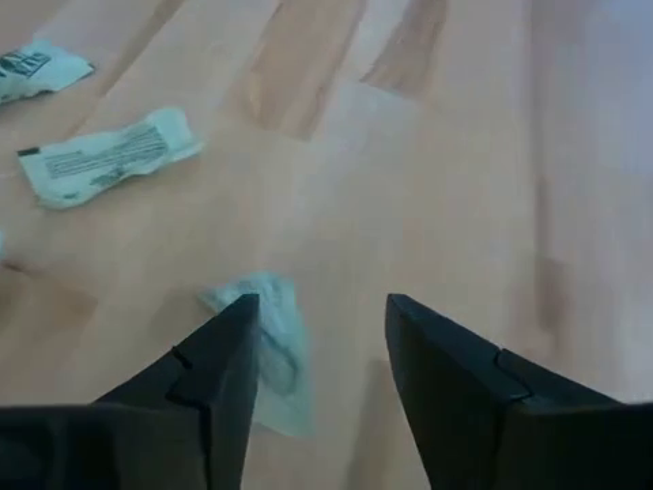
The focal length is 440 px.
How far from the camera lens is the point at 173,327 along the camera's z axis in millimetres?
134

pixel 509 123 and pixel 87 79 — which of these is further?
pixel 509 123

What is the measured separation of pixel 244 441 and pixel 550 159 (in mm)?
190

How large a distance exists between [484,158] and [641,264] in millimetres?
76

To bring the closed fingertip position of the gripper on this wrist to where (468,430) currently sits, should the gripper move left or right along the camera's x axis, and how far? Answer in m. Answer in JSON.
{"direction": "right", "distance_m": 0.020}

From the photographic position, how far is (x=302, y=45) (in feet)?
0.71

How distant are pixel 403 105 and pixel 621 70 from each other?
14.8 centimetres

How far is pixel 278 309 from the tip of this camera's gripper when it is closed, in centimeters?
2.8

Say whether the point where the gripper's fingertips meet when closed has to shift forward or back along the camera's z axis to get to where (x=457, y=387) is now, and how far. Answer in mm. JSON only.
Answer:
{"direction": "back", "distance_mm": 36}

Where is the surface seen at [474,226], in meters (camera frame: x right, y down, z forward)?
(0.058, -0.007, 0.182)

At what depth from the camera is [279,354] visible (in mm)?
126

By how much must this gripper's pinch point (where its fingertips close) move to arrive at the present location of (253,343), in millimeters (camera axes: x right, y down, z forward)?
(-17, 3, -19)

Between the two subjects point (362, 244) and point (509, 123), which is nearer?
point (362, 244)

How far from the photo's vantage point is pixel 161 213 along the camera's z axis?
15.3 cm

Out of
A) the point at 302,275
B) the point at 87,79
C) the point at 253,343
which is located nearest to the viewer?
the point at 253,343

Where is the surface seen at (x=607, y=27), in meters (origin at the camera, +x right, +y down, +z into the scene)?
(0.175, -0.136, 0.288)

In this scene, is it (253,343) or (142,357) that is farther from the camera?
(142,357)

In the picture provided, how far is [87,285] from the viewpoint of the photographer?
0.13m

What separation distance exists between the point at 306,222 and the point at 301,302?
0.106 ft

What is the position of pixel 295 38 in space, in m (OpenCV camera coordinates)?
(-0.015, -0.102, 0.218)

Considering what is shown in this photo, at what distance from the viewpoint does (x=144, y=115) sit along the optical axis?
0.568 ft

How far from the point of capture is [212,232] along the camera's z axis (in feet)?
0.51

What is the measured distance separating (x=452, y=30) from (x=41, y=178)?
0.724ft

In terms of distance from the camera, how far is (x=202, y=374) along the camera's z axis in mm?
65

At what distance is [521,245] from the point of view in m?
0.18

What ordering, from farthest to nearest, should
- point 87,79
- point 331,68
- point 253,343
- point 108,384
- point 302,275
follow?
point 331,68 → point 87,79 → point 302,275 → point 108,384 → point 253,343

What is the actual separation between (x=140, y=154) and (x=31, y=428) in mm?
142
